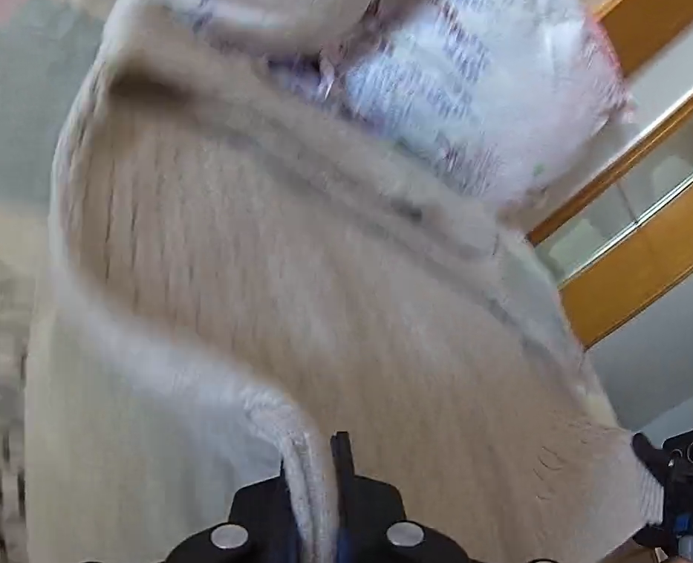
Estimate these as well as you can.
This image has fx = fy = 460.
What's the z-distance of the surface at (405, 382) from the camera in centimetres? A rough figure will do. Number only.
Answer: 23
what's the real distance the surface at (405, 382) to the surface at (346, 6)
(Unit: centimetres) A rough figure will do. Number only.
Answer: 35
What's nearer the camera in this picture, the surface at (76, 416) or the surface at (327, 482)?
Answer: surface at (327, 482)
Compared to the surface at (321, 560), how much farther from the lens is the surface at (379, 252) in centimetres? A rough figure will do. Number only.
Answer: 23
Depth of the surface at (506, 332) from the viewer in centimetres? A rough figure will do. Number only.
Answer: 39
